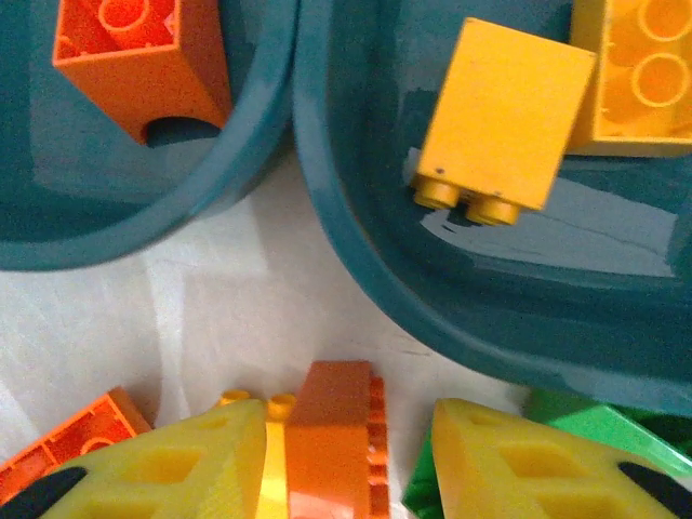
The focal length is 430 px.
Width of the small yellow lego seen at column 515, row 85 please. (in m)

About 0.031 meters, judging by the image.

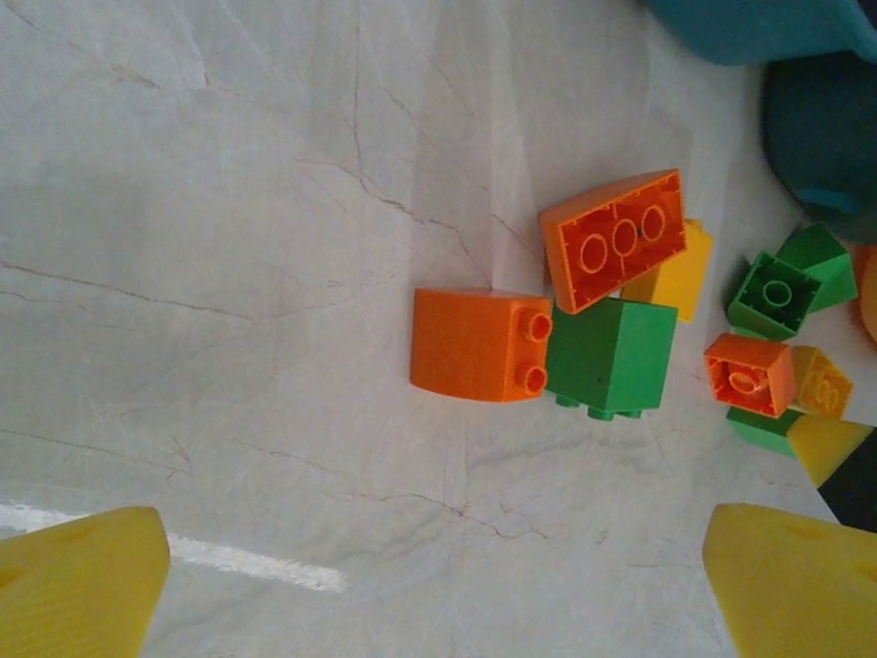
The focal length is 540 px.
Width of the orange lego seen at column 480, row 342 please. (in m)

About 0.041 meters, judging by the image.

